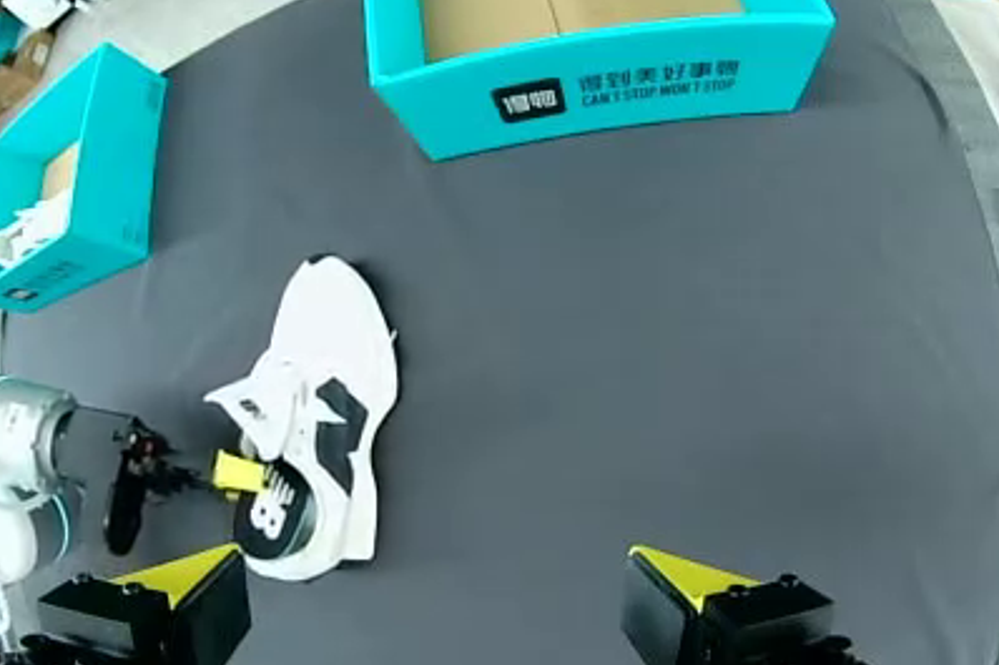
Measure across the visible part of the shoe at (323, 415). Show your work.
True span ≈ 13.7 cm
Endpoints: (241, 432), (394, 402)
Apparent span = √((394 − 241)² + (432 − 402)²) = 156 px
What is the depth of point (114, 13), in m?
2.069
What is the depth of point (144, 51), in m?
1.885
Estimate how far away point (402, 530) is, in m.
0.471
